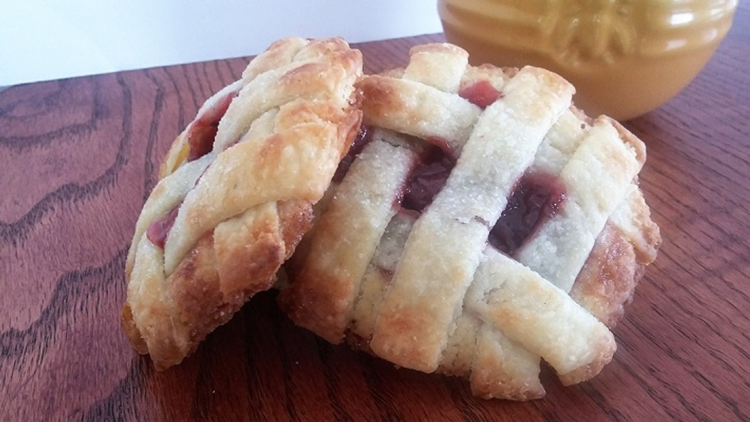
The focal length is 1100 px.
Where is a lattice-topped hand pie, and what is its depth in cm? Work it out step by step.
Location: (477, 227)
Endpoints: (291, 260), (642, 200)
Apparent size = √((642 − 291)² + (260 − 200)²) = 356 px
Real size ≈ 8.8 cm
Distance from the camera = focal length × real size ÷ apparent size = 1100 × 8.8 ÷ 356 = 27.2 cm
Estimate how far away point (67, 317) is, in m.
0.300
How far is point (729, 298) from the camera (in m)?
0.306
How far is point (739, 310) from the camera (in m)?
0.301
